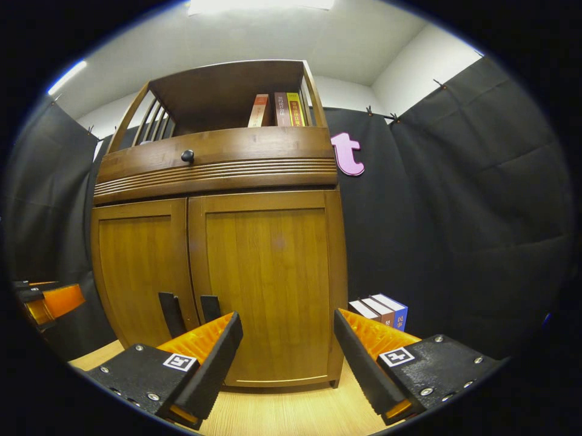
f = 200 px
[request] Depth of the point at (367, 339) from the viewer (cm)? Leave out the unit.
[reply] 8.9
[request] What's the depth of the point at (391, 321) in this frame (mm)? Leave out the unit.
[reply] 251
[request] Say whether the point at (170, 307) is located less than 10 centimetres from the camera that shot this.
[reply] No.
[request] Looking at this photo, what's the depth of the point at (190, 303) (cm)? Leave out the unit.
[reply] 27.6
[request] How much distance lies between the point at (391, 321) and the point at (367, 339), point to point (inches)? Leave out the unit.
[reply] 9.2
